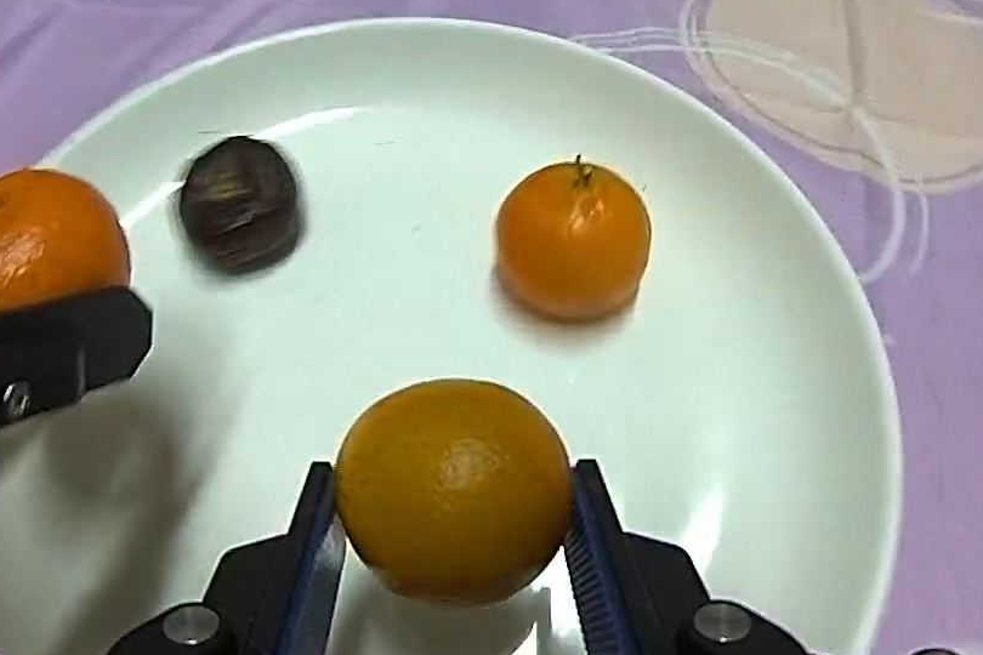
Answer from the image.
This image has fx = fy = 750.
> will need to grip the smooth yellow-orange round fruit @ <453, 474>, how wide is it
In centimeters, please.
About 3.5 centimeters, judging by the image.
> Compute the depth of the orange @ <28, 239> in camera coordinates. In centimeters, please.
Estimated at 11.9 centimeters.
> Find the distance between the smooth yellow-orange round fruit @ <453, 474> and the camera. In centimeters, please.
I'd estimate 10.0 centimeters.
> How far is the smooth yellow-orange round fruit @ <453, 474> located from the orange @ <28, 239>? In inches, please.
Roughly 3.4 inches.
